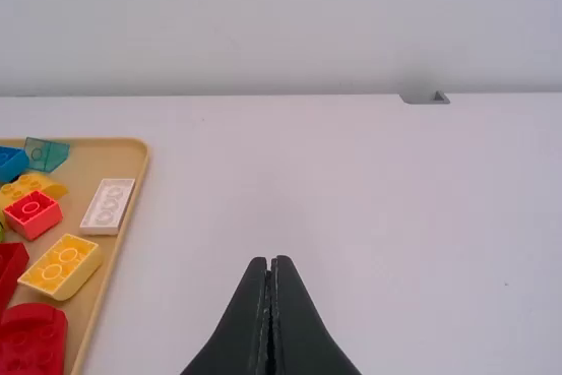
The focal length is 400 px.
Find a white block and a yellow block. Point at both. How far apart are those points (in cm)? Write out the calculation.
White block: pixel (105, 214), depth ≈ 35.2 cm
Yellow block: pixel (72, 258), depth ≈ 29.4 cm
Difference across the image ≈ 2.1 cm
Depth difference = 35.2 - 29.4 = 5.8 cm
Distance = sqrt(difference across the image^2 + depth difference^2) = sqrt(2.1^2 + 5.8^2) = 6.2 cm
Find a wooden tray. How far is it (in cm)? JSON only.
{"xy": [98, 159], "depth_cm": 43.2}
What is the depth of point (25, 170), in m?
0.407
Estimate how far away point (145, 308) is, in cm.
28.8
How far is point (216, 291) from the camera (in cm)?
30.1
